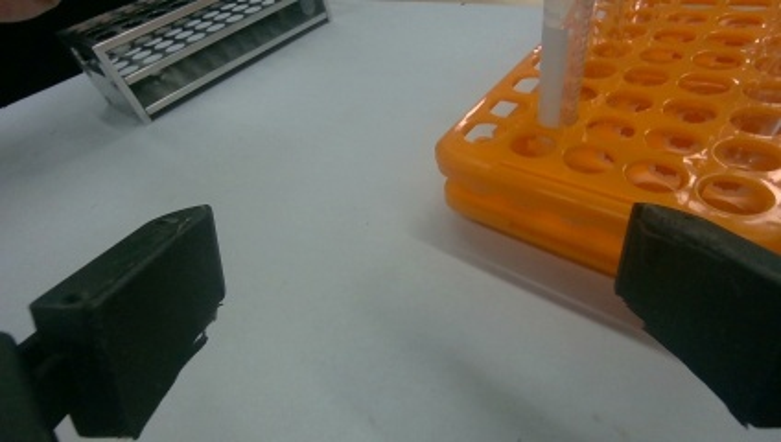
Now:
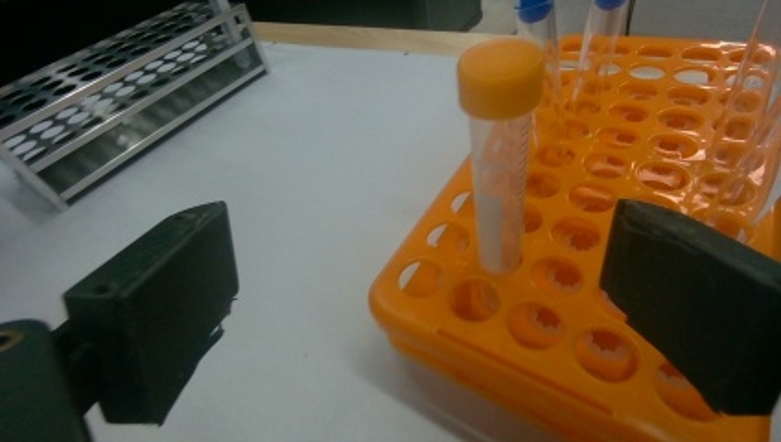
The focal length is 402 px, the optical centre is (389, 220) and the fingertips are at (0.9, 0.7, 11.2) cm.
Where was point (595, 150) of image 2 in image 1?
[653, 45]
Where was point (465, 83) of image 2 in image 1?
out of view
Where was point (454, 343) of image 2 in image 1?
[512, 170]
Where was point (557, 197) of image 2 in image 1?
[613, 78]
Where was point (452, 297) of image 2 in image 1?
[511, 143]
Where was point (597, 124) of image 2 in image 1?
[655, 27]
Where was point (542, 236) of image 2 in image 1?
[597, 104]
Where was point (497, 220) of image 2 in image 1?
[560, 77]
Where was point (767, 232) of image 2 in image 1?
out of view
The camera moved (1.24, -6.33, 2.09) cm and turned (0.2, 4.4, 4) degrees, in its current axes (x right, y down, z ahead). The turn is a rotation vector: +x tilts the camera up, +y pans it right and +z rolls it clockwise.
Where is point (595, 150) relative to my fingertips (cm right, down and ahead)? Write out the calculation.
Match in image 1: (653, 45)
Lens distortion: small
With the camera's turn undone = (653, 45) rotated by (-0.2, -4.4, -4) degrees = (599, 38)
Parallax in y = 38 - 150 = -112 px
Pixels from centre = 38 - 220 = -182 px
Depth = (focal length * move down - pixels from centre * move ahead) / parallax = (402 * (-6.33) - (-182) * 2.09) / (-112) = (-2544.66 - (-380.38)) / (-112) = -2164.28 / (-112) = 19.3 cm
Right of the camera = (x - centre x) * depth / focal length = (595 - 389) * 19.3 / 402 = 9.9 cm
Down from the camera = (y - centre y) * depth / focal length = (150 - 220) * 19.3 / 402 = -3.4 cm
Offset = (right, down, depth) - fingertips = (9.9, -3.4, 19.3) - (0.9, 0.7, 11.2) = (9.0, -4.1, 8.1) cm
If I closed now, would that point be between the fingertips? no
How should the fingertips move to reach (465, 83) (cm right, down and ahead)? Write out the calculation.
Match in image 1: out of view, so can't triangulate
Estimated depth ~ 9.8 cm
Right of the camera = (x - centre x) * depth / focal length = (465 - 389) * 9.8 / 402 = 1.9 cm
Down from the camera = (y - centre y) * depth / focal length = (83 - 220) * 9.8 / 402 = -3.3 cm
Offset = (right, down, depth) - fingertips = (1.9, -3.3, 9.8) - (0.9, 0.7, 11.2) = (1.0, -4.0, -1.4) cm
If I closed now, would that point be between the fingertips? no
